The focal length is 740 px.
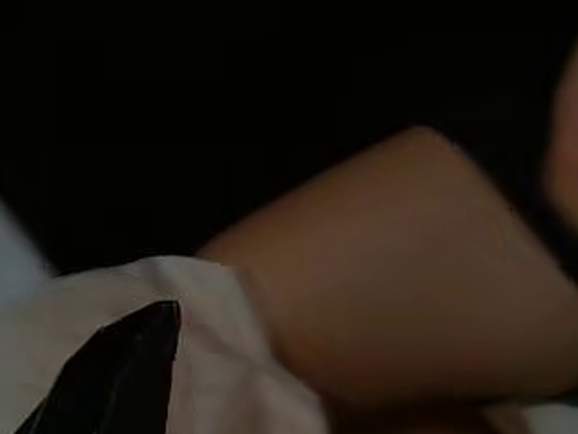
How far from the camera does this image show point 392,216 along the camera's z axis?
1.288 feet

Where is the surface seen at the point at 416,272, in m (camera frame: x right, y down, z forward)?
(0.067, 0.029, 0.383)

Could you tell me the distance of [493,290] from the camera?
37.2 centimetres

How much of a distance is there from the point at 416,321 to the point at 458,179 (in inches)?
3.04

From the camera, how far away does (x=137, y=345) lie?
0.317 feet

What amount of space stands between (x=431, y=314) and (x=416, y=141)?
9.7 centimetres

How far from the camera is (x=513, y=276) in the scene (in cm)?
36.8

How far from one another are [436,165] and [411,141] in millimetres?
26

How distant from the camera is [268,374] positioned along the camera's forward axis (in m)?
0.342

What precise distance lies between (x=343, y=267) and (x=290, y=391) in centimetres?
8.1

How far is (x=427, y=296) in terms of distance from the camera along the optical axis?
0.381 meters

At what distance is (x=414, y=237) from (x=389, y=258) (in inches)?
0.67

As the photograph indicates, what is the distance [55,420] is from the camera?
0.083 m

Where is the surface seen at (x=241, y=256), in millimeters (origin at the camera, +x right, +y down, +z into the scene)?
(-25, 21, 399)

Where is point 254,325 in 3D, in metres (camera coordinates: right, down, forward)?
(-0.017, 0.055, 0.373)

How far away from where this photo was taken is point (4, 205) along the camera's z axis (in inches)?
17.75

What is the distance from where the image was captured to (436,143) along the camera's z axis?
0.402 metres

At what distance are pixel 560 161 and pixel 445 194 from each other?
0.309ft
